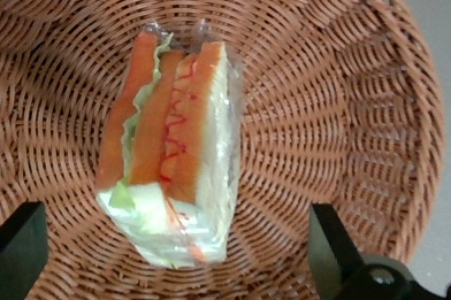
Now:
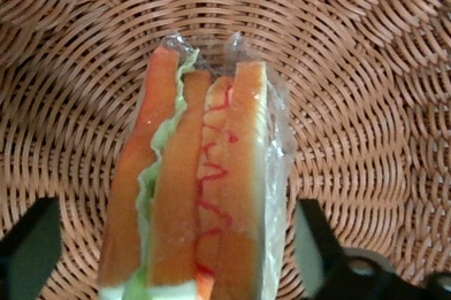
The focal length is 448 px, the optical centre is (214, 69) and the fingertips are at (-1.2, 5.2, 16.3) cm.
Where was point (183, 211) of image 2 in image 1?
[154, 144]
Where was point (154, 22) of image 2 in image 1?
[138, 13]
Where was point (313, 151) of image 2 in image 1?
[267, 112]
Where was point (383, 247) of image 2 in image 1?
[329, 191]
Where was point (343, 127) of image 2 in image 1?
[292, 93]
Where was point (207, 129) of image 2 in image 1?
[176, 91]
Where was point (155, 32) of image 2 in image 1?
[139, 21]
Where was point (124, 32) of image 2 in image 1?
[115, 21]
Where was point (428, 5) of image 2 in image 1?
out of view
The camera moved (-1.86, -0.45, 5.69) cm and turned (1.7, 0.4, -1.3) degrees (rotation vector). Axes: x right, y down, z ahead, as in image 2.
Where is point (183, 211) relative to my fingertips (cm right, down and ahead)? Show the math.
Same point in image 1: (154, 144)
Lens distortion: small
Without the rotation = (154, 144) rotated by (-1.7, -0.4, 1.3) degrees = (149, 156)
Disparity in y = 156 - 211 = -55 px
Pixels from centre = 156 - 69 = 87 px
Depth = (focal length · move down - pixels from centre · move ahead) / disparity = (448 · (-0.45) - 87 · 5.69) / (-55) = (-201.6 - 495.03) / (-55) = -696.63 / (-55) = 12.7 cm
Right of the camera = (x - centre x) · depth / focal length = (183 - 214) · 12.7 / 448 = -0.9 cm
Down from the camera = (y - centre y) · depth / focal length = (211 - 69) · 12.7 / 448 = 4.0 cm
From the fingertips = (right, down, depth) - fingertips = (-0.9, 4.0, 12.7) - (-1.2, 5.2, 16.3) = (0.3, -1.2, -3.6) cm
Would closing now pinch that exact spot? maybe
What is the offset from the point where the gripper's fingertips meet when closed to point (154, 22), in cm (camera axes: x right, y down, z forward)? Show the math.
Same point in image 1: (138, 13)
Lens distortion: small
Without the rotation = (138, 13) rotated by (-1.7, -0.4, 1.3) degrees = (136, 25)
Disparity in x = 136 - 154 = -18 px
Pixels from centre = 136 - 214 = -78 px
Depth = (focal length · move right - pixels from centre · move ahead) / disparity = (448 · (-1.86) - (-78) · 5.69) / (-18) = (-833.28 - (-443.82)) / (-18) = -389.46 / (-18) = 21.6 cm
Right of the camera = (x - centre x) · depth / focal length = (154 - 214) · 21.6 / 448 = -2.9 cm
Down from the camera = (y - centre y) · depth / focal length = (22 - 69) · 21.6 / 448 = -2.3 cm
From the fingertips = (right, down, depth) - fingertips = (-2.9, -2.3, 21.6) - (-1.2, 5.2, 16.3) = (-1.7, -7.5, 5.3) cm
Would closing now pinch that exact spot? no
